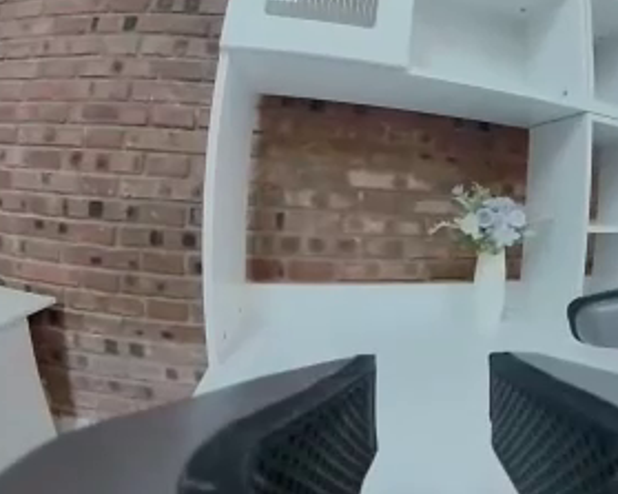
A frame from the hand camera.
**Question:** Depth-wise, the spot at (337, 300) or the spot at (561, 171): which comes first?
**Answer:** the spot at (561, 171)

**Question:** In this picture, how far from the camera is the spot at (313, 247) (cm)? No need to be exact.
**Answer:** 86 centimetres

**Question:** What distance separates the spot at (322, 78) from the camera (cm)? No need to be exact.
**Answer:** 59 centimetres

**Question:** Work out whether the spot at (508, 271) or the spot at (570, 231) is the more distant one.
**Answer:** the spot at (508, 271)

